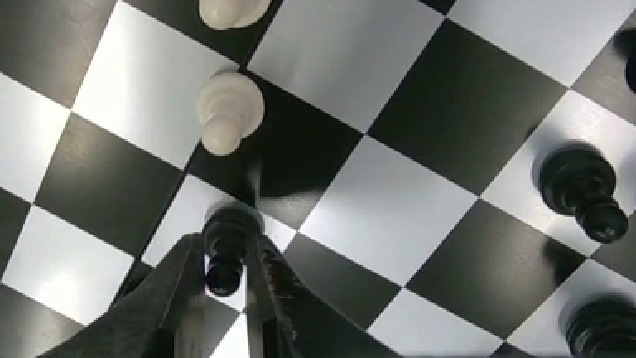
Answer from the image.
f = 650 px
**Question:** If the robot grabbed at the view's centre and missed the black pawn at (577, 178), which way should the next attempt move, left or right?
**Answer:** right

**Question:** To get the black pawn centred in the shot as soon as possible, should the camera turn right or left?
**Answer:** right

